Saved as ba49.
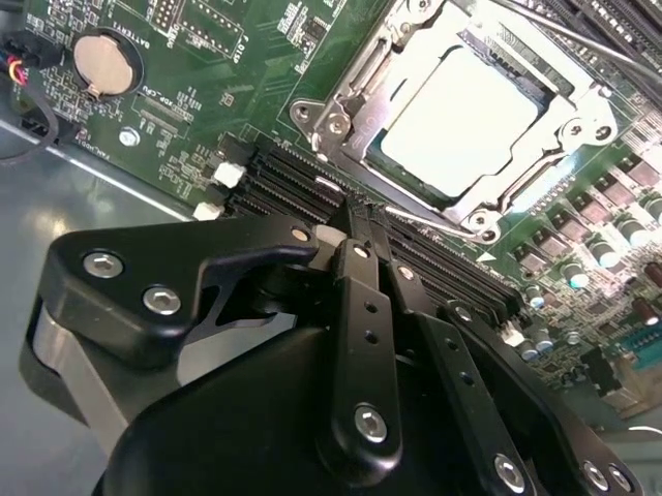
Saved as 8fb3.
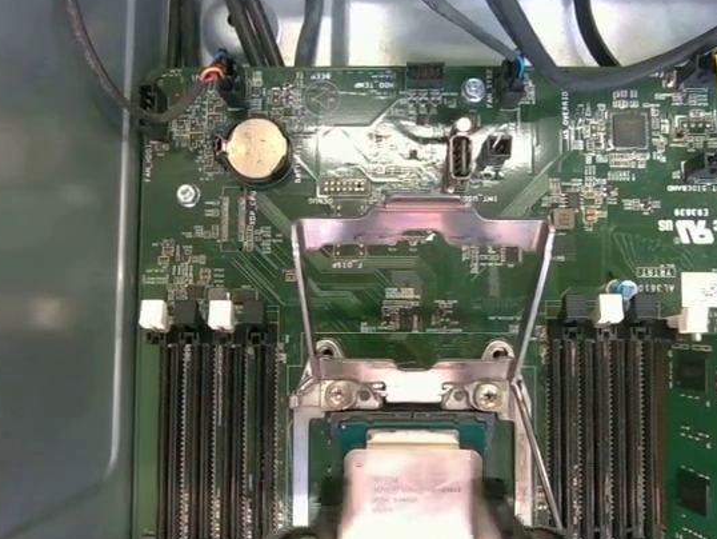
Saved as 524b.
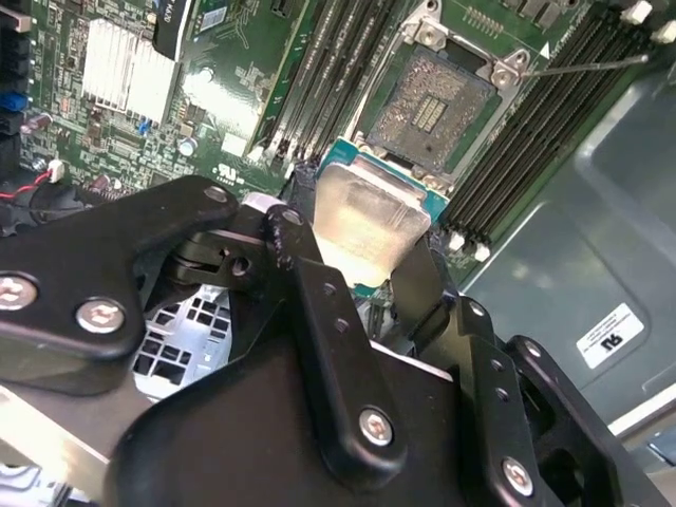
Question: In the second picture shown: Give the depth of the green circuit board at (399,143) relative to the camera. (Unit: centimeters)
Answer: about 17.7 cm

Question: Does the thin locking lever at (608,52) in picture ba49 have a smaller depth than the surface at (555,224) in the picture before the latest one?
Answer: yes

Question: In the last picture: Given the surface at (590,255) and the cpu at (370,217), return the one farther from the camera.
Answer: the surface at (590,255)

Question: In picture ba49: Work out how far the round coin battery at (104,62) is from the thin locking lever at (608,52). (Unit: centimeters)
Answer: about 16.6 cm

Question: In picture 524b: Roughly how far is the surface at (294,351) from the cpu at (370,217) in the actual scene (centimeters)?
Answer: about 7.5 cm

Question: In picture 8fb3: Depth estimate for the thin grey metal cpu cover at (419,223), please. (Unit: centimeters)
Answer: about 16.9 cm

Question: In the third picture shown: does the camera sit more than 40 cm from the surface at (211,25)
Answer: no

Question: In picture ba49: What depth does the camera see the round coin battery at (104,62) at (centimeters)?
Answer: about 13.8 cm

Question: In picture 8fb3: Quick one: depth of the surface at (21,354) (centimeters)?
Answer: about 12.6 cm

